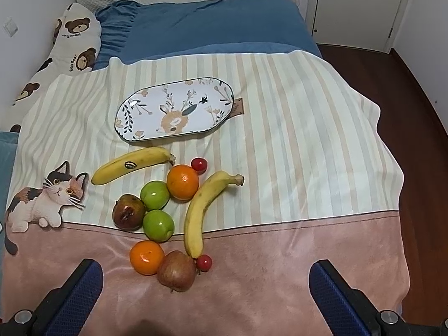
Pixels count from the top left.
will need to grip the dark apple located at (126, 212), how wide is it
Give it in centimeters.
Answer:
6.2 cm
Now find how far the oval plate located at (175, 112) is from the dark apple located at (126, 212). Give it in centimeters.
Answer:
25.8 cm
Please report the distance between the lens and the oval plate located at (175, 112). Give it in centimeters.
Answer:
57.2 cm
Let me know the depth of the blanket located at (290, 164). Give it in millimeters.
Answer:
443 mm
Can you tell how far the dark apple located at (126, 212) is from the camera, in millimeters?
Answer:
460 mm
